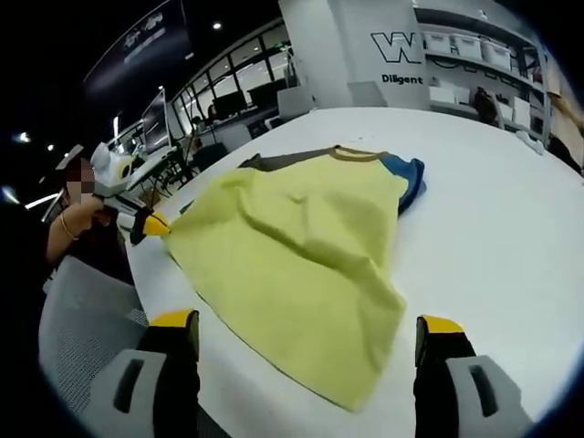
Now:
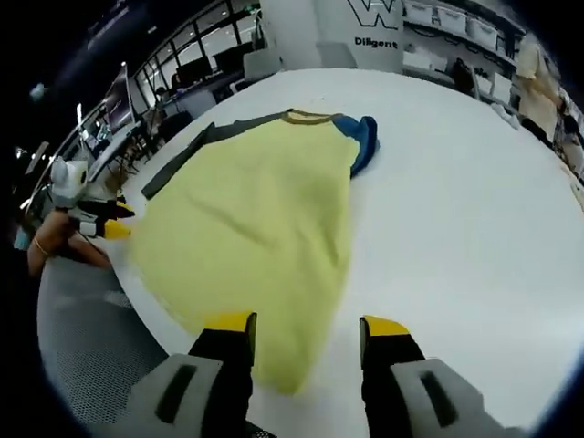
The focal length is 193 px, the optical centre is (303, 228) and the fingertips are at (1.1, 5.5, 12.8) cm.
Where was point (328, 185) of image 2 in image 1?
[377, 218]
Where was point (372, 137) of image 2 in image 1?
[419, 177]
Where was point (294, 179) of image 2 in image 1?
[344, 210]
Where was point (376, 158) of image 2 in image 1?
[423, 197]
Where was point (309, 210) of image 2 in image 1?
[361, 239]
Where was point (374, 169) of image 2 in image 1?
[422, 209]
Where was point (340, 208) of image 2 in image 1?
[389, 240]
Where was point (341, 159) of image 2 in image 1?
[390, 195]
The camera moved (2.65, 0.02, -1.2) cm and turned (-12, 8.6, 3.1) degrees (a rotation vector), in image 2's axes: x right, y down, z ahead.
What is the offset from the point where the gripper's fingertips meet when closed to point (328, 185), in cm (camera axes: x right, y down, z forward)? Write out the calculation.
Same point in image 1: (377, 218)
Lens distortion: too large to triangulate
Depth by eye ≈ 19.6 cm
Right of the camera = (x - centre x) × depth / focal length = (328 - 303) × 19.6 / 193 = 2.5 cm
Down from the camera = (y - centre y) × depth / focal length = (185 - 228) × 19.6 / 193 = -4.4 cm
From the fingertips = (right, down, depth) - fingertips = (2.5, -4.4, 19.6) - (1.1, 5.5, 12.8) = (1.4, -9.9, 6.8) cm
Between the fingers? no
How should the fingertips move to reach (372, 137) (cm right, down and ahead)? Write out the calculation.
Same point in image 1: (419, 177)
Lens distortion: too large to triangulate
Depth by eye ≈ 24.5 cm
Right of the camera ≈ 10.1 cm
Down from the camera ≈ -13.3 cm
From the fingertips = (right, down, depth) - fingertips = (10.1, -13.3, 24.5) - (1.1, 5.5, 12.8) = (9.0, -18.8, 11.7) cm
Between the fingers? no
